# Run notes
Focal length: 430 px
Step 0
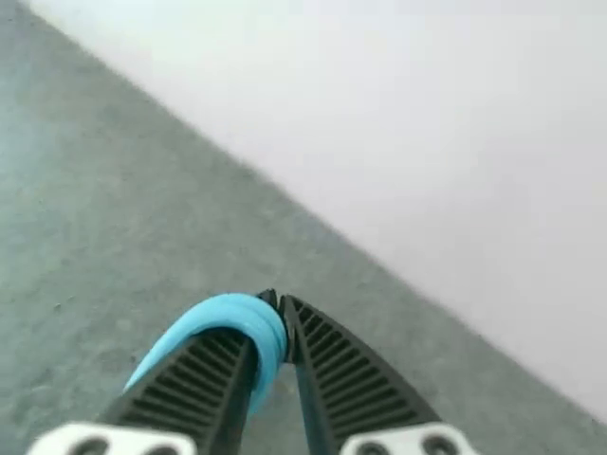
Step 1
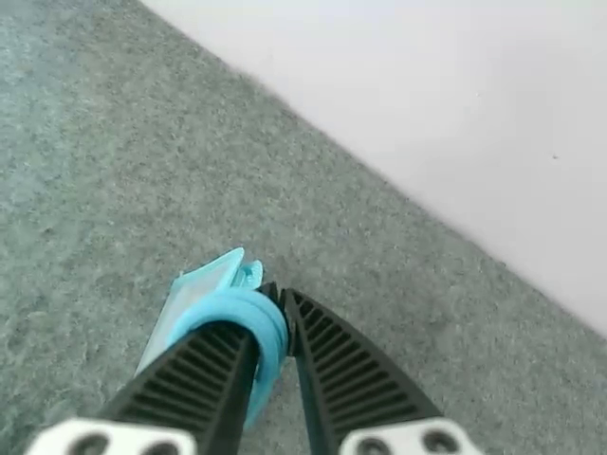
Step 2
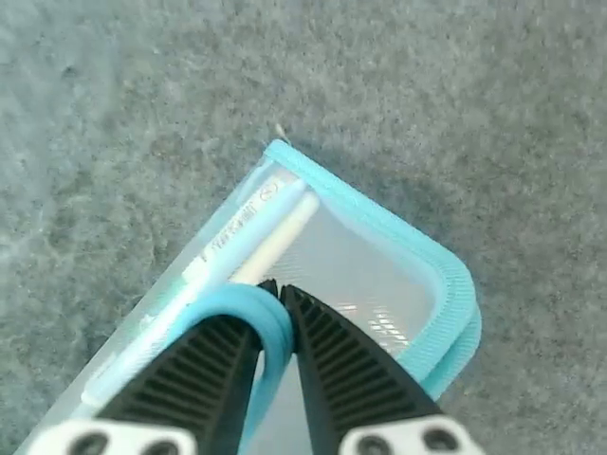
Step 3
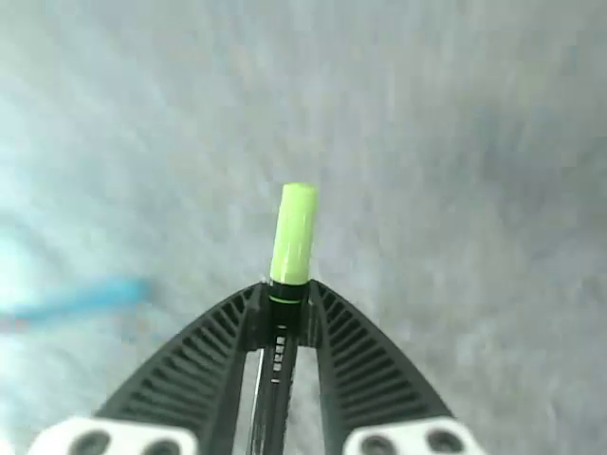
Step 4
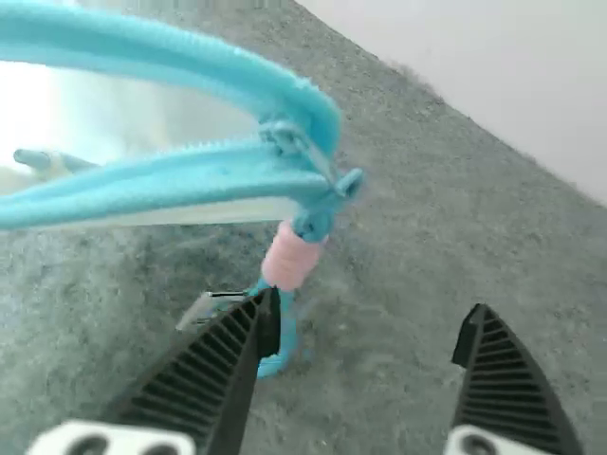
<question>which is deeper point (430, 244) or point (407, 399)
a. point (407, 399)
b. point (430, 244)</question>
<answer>b.</answer>
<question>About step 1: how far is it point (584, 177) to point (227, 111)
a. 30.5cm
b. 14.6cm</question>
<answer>a.</answer>
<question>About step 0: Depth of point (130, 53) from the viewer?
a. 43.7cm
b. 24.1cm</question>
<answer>a.</answer>
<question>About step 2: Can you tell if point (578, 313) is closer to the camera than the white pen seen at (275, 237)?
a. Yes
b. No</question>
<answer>b.</answer>
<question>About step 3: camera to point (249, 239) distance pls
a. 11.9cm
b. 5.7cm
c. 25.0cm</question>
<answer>c.</answer>
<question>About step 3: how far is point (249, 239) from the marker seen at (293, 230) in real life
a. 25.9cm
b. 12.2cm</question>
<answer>b.</answer>
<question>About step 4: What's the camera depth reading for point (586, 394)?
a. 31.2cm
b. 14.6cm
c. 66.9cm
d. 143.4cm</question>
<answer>a.</answer>
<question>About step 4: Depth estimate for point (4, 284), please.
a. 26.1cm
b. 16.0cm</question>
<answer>a.</answer>
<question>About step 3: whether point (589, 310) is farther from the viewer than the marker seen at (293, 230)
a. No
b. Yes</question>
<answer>b.</answer>
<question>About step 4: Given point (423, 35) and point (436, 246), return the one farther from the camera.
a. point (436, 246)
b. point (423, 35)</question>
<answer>b.</answer>
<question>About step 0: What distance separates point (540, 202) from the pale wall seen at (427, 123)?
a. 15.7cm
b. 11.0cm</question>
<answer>b.</answer>
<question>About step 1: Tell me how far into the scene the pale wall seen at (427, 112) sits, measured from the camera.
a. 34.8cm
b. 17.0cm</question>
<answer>a.</answer>
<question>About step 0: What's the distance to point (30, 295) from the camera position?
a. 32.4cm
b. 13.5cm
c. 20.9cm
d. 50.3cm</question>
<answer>a.</answer>
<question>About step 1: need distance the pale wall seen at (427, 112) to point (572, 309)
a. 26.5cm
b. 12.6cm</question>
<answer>a.</answer>
